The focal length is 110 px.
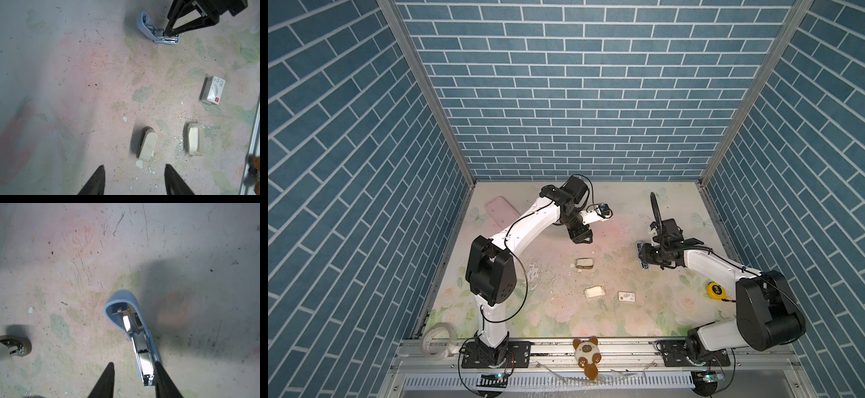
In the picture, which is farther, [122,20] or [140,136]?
[122,20]

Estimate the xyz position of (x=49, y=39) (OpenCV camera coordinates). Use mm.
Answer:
(-176, -117, 259)

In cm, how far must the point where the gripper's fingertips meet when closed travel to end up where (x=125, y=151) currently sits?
16.0

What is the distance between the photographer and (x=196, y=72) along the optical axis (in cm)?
25.8

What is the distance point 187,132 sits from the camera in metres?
0.239

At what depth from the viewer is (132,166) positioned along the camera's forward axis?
23.6 cm

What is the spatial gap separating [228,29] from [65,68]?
1.289 ft

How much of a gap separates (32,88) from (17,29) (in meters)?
0.124

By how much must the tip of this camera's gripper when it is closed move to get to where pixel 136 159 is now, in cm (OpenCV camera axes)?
(1.1, 7.3, 14.8)

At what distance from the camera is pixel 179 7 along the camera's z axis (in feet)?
0.559

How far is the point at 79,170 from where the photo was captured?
234mm

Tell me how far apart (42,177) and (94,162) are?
0.114m

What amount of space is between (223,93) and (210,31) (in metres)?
0.143

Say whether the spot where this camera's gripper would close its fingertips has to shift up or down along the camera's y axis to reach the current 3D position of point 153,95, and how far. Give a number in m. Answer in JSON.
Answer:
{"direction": "up", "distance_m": 0.061}

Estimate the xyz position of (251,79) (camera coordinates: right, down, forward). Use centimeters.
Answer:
(29.7, -4.0, 25.9)

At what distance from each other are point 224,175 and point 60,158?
38.0 centimetres

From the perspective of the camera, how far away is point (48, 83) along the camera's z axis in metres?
0.250

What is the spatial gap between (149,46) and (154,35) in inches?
1.09

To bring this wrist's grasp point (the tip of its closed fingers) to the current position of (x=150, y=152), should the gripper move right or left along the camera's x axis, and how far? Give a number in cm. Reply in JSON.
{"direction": "right", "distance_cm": 3.6}

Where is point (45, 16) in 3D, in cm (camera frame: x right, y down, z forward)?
(-18.5, -16.6, 26.4)

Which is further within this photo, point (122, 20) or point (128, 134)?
point (122, 20)

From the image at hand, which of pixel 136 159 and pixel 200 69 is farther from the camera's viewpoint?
pixel 200 69

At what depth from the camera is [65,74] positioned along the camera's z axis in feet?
0.829

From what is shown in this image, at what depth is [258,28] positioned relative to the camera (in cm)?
27.0

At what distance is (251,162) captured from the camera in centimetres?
24.1
